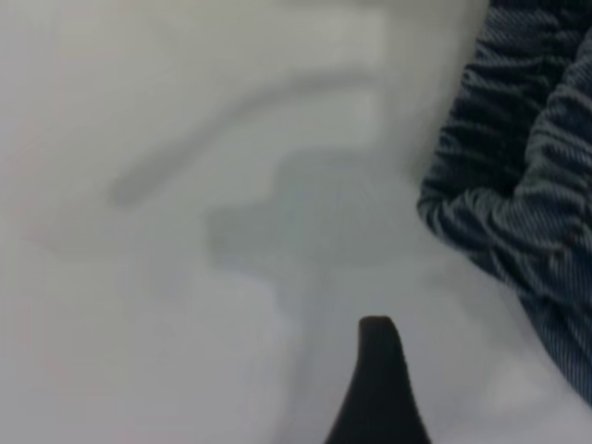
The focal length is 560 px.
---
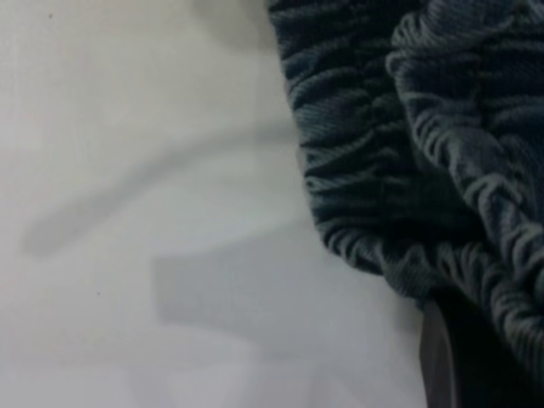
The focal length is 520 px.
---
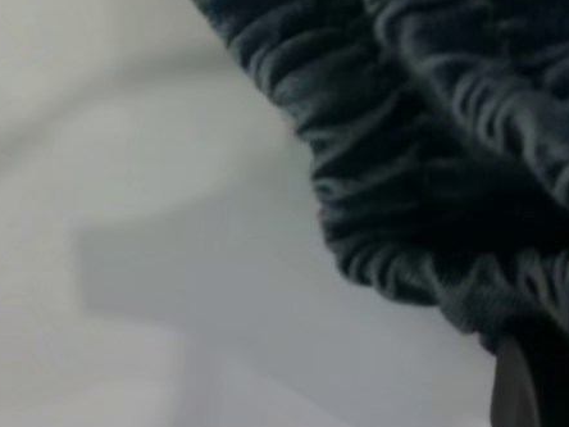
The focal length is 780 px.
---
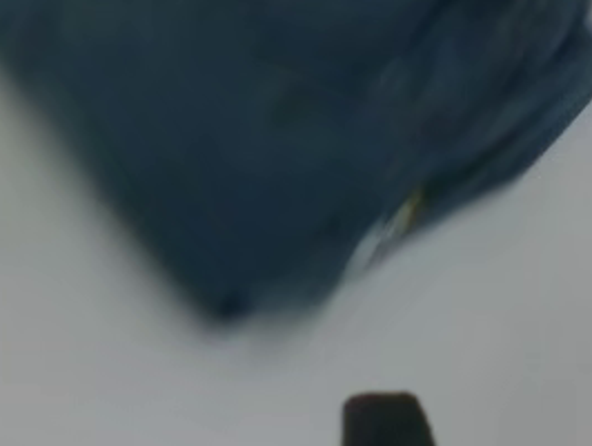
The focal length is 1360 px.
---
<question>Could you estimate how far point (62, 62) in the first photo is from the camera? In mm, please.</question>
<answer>About 146 millimeters.</answer>
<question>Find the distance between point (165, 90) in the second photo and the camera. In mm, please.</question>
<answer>About 123 millimeters from the camera.</answer>
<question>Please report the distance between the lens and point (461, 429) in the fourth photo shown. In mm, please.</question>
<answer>That's 476 millimeters.</answer>
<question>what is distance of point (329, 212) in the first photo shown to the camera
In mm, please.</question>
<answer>I'd estimate 153 millimeters.</answer>
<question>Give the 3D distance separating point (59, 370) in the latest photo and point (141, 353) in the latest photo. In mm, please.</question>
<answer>The distance is about 30 millimeters.</answer>
